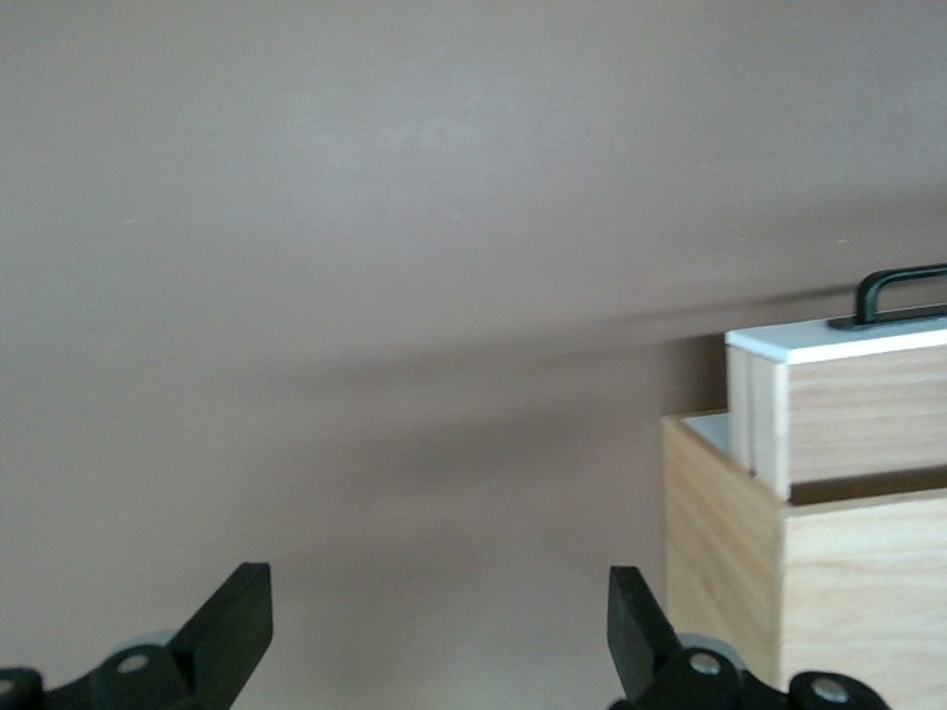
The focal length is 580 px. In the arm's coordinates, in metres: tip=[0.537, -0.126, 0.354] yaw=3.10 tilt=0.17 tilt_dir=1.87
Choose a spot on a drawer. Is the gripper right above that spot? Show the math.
Drawer: pixel (858, 407)
Going straight down, the gripper lands at: (443, 333)
Offset right in the picture ≈ 0.274 m
Offset up in the picture ≈ -0.027 m
Picture right, in the arm's axes = (cos(yaw), sin(yaw)) = (cos(3.10), sin(3.10)) = (-0.999, 0.042)
Picture up, in the arm's axes = (-sin(yaw), cos(yaw)) = (-0.042, -0.999)
Move = offset right · picture right + offset up · picture up = 0.274 · (-0.999, 0.042) + (-0.027) · (-0.042, -0.999) = (-0.273, 0.038) m
New position = tip + move = (0.537, -0.126) + (-0.273, 0.038) = (0.264, -0.088) m
Length of the move = √((-0.273)² + 0.038²) = 0.276 m
Lined up (within 0.02 m)? 0.276 ≥ 0.02, so no
